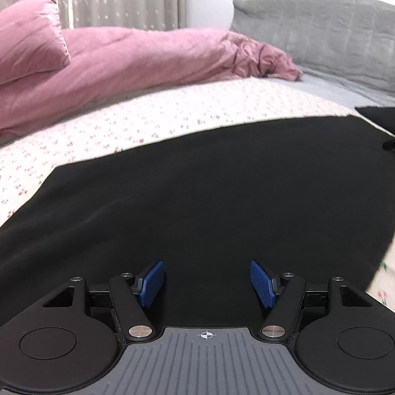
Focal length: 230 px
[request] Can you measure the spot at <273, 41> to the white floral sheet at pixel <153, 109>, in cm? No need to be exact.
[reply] 129
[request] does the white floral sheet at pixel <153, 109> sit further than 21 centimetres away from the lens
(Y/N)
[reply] Y
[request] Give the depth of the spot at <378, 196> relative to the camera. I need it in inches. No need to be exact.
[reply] 8
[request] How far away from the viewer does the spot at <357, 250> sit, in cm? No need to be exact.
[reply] 15
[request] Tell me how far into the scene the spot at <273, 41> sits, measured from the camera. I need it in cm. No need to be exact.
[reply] 121
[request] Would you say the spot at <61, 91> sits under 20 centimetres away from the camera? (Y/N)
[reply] N
